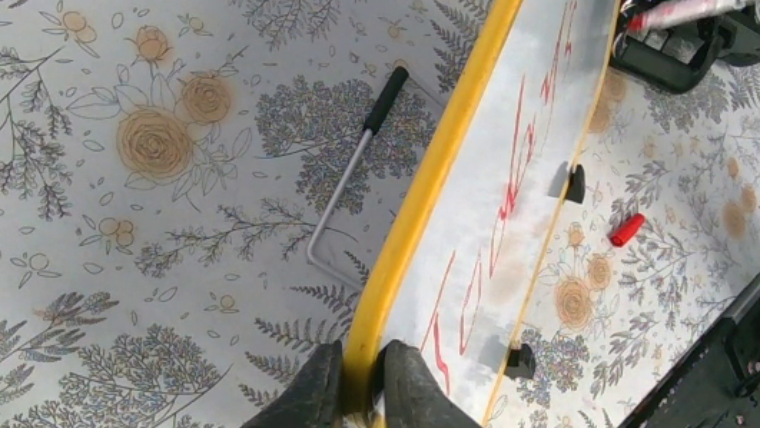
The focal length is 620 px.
### how far in front of the tool tip is the black handle at (400, 75), along the approach
In inches, please.
11.4

### The black handle at (400, 75): left or right of the hand?
right

### In the approach direction, what's the distance between the fingertips and the red marker at (623, 234)? In inches, please.
11.1

### Would lining up on the red marker at (623, 234) mean heading right? (Y/N)
Y

